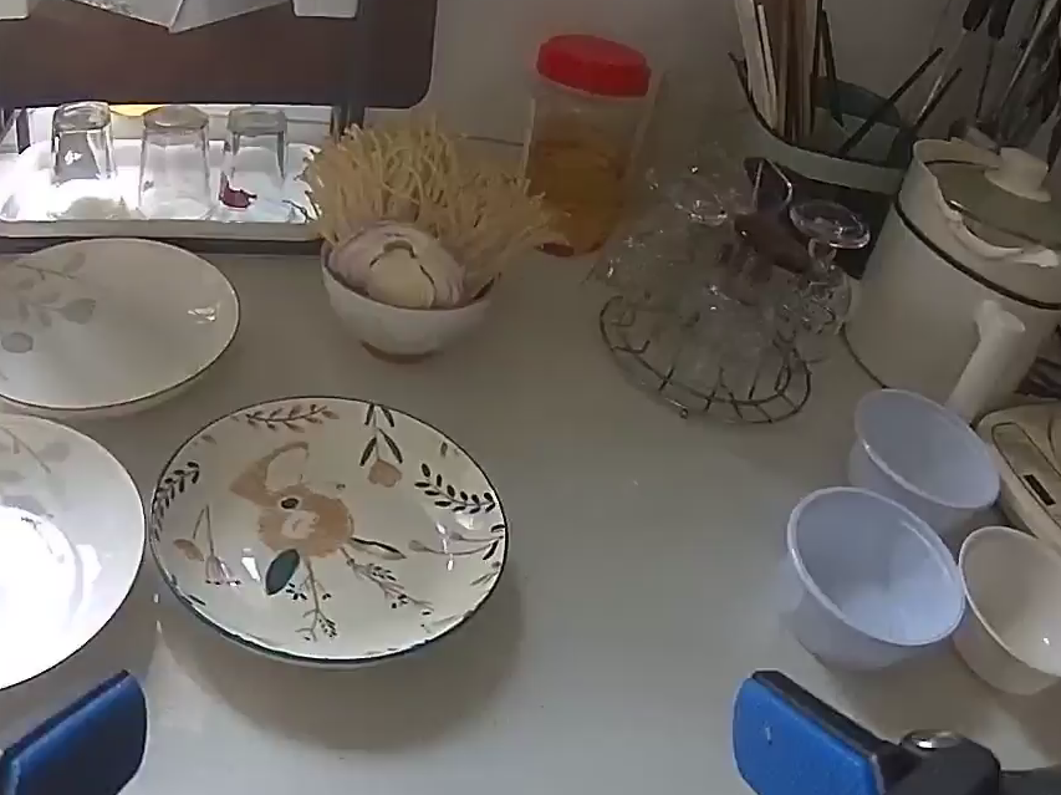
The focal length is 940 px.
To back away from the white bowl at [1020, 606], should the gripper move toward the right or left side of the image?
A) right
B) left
B) left
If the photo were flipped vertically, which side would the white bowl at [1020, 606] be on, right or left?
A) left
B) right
B) right
